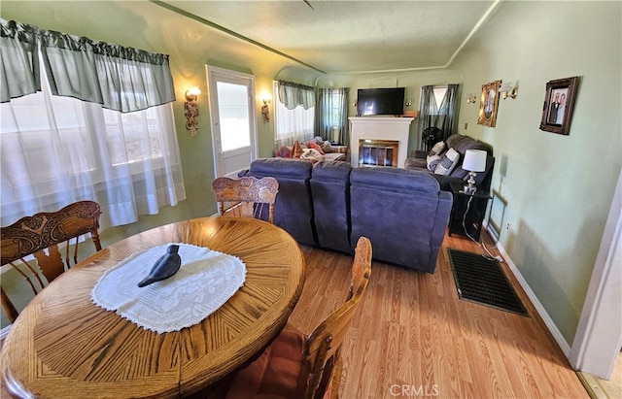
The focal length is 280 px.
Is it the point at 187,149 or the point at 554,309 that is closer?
the point at 554,309

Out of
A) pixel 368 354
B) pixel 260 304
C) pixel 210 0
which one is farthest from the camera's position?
pixel 210 0

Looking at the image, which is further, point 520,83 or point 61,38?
point 520,83

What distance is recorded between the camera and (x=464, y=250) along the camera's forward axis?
2930mm

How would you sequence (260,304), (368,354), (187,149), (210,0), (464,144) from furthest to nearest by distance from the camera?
(464,144) → (187,149) → (210,0) → (368,354) → (260,304)

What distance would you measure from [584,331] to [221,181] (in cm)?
239

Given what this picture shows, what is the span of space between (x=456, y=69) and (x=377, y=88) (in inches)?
67.8

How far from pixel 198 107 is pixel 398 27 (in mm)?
2600

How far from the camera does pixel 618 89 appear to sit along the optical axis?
4.86 ft

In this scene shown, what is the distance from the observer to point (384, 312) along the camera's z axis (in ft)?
6.81

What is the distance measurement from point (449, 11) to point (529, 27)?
74 centimetres

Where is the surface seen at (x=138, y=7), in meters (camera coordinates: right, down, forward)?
(-1.48, -1.65, 2.39)

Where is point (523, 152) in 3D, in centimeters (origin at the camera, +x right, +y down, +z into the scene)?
(198, -44, 261)

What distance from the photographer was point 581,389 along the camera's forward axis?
1.50 meters

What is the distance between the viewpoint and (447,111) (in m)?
6.38

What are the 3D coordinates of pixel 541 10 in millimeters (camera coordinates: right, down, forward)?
(1907, -1566, 2309)

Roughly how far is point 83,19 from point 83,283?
220 centimetres

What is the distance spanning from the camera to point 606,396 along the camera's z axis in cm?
147

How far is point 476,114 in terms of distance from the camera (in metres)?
4.74

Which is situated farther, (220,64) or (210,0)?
(220,64)

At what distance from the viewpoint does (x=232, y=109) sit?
4.24 meters

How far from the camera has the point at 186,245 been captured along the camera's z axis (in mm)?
1412

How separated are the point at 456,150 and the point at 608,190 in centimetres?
292
